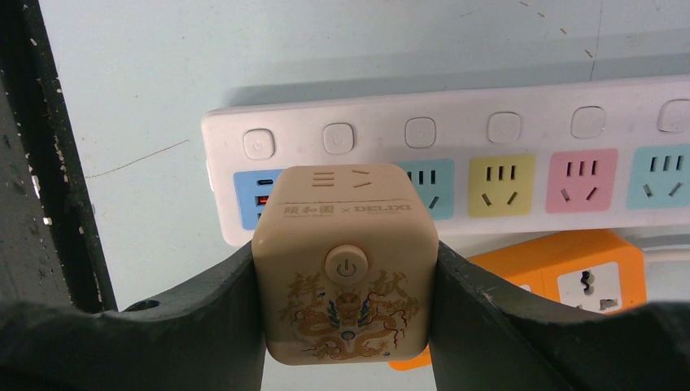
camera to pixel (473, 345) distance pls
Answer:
approx. 76 millimeters
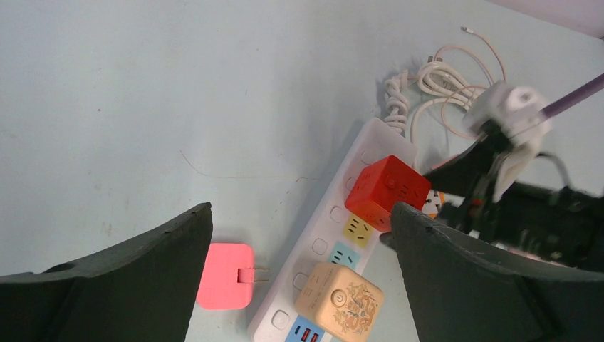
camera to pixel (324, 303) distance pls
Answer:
approx. 266 millimeters
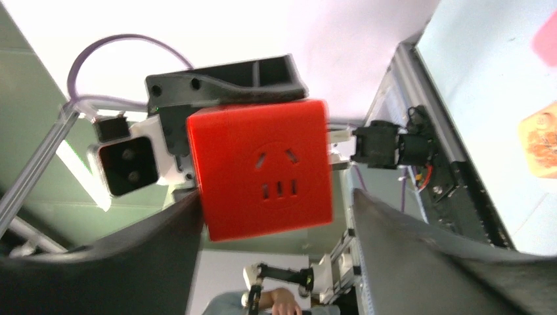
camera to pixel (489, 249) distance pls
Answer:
approx. 66 millimeters
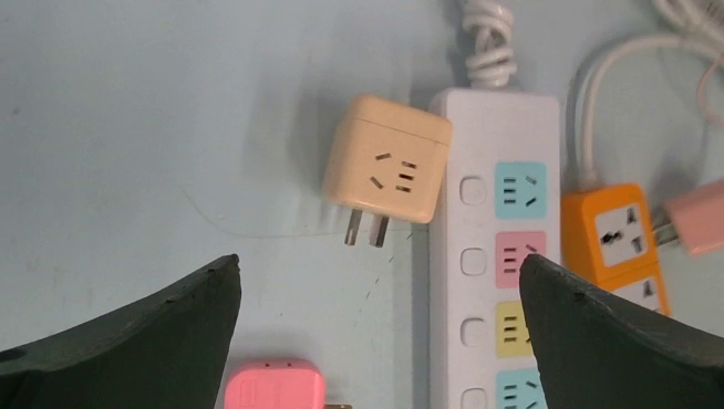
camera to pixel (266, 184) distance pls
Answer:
approx. 287 millimeters
